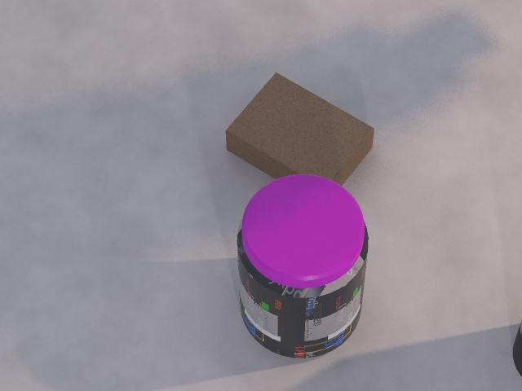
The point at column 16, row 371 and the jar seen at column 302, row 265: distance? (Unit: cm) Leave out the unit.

23.9

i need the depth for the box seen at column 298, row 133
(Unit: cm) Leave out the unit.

112.0

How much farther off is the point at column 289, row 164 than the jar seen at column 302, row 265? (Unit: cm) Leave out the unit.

15.0

